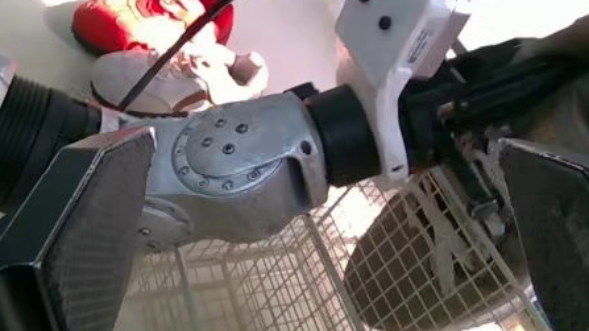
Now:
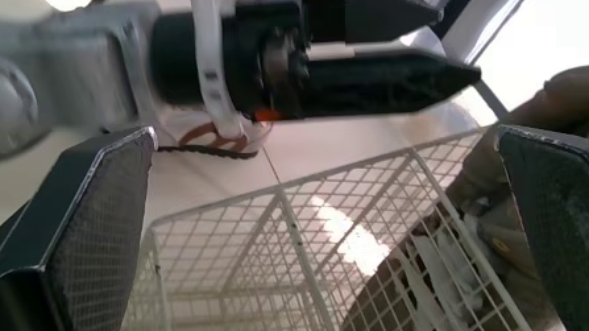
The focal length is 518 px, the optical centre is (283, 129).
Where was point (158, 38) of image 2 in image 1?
moved
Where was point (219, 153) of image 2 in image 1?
hidden
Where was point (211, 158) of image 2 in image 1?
hidden
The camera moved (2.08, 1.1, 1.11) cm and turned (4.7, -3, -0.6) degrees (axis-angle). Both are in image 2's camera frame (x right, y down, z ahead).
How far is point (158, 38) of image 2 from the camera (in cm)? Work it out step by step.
Match in image 1: it moved, so can't triangulate
Estimated depth ≈ 22.1 cm
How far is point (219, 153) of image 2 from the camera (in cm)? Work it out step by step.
Match in image 1: hidden, so can't triangulate
Estimated depth ≈ 49.5 cm
